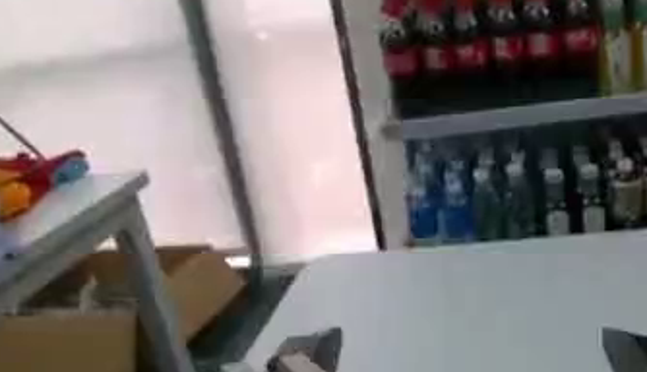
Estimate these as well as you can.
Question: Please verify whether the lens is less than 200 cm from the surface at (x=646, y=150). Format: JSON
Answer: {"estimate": true}

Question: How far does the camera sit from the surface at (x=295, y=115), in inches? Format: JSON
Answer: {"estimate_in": 80.9}

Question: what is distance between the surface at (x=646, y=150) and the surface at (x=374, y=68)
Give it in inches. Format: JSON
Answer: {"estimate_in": 23.6}

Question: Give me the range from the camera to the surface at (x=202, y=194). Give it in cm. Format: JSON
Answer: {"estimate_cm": 225.0}

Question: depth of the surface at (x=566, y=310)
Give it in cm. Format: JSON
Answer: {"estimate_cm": 44.8}

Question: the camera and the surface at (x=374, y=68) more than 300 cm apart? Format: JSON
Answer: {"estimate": false}

